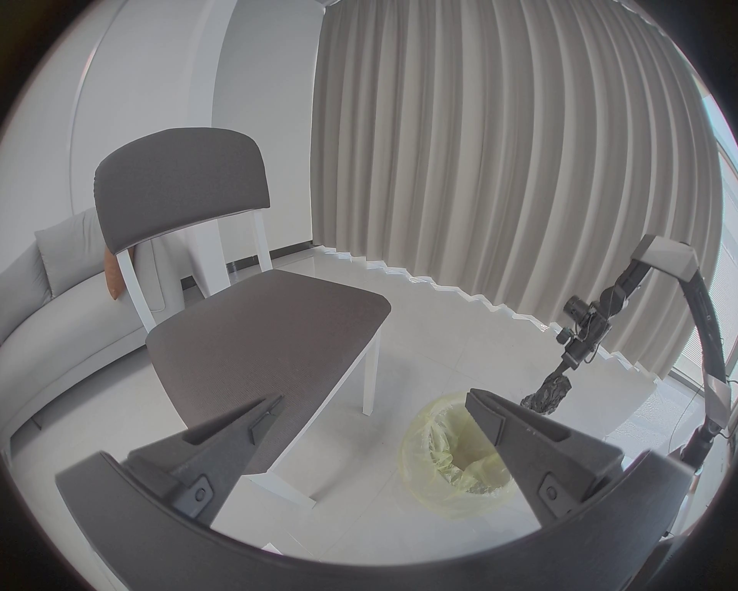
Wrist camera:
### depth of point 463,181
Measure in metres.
Point 463,181 lies at roughly 1.082m from the camera.

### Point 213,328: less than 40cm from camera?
yes

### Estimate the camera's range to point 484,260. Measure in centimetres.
In this image, the depth of point 484,260 is roughly 120.2cm.

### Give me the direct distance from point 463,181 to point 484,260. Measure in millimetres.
The real-world distance between point 463,181 and point 484,260 is approximately 530mm.

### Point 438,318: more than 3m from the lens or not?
no

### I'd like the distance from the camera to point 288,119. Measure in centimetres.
The estimated depth of point 288,119 from the camera is 136.2cm.

